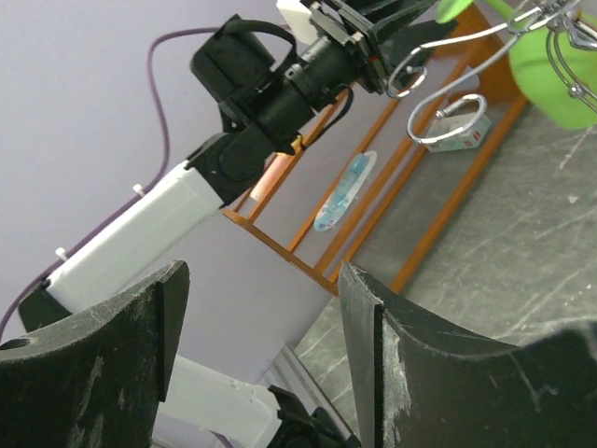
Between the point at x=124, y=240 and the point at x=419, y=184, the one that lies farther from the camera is the point at x=419, y=184.
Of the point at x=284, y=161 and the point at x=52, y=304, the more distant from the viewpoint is the point at x=284, y=161.
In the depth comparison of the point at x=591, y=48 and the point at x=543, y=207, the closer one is the point at x=591, y=48.
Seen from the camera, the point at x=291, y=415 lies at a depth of 48.8 centimetres.
